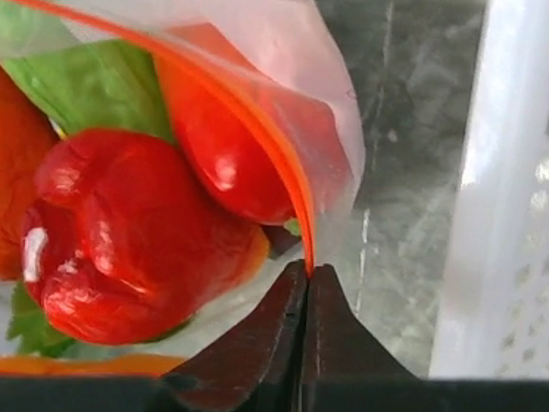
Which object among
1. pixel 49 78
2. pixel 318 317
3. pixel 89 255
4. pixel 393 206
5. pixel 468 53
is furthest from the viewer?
pixel 393 206

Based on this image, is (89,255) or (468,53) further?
(468,53)

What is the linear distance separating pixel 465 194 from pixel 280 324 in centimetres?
6.1

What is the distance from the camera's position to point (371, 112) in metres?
0.28

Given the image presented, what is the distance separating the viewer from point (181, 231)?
0.524ft

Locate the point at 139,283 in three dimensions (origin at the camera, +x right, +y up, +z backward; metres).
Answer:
(-0.034, -0.020, -0.151)

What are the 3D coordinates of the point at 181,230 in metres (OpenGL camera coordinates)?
(-0.025, -0.007, -0.160)

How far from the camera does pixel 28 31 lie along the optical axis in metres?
0.17

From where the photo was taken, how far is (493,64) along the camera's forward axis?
0.405 feet

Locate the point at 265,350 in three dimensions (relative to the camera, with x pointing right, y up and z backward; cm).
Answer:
(-0.1, -2.2, -8.9)

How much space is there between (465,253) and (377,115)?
14.6 centimetres

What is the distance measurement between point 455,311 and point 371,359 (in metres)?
0.07

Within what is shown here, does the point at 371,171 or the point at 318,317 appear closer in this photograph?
the point at 318,317

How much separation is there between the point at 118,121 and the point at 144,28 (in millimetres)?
30

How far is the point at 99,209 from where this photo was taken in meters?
0.15

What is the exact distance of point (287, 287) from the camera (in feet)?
0.40

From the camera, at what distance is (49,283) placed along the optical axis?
0.16 meters

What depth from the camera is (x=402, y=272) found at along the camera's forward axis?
29.0cm

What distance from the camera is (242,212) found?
0.16 metres

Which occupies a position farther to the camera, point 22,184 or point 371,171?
point 371,171

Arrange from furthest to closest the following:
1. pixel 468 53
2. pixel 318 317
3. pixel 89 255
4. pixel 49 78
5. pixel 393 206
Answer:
1. pixel 393 206
2. pixel 468 53
3. pixel 49 78
4. pixel 89 255
5. pixel 318 317

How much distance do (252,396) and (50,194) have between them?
117 millimetres

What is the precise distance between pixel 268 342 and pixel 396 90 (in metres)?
0.20
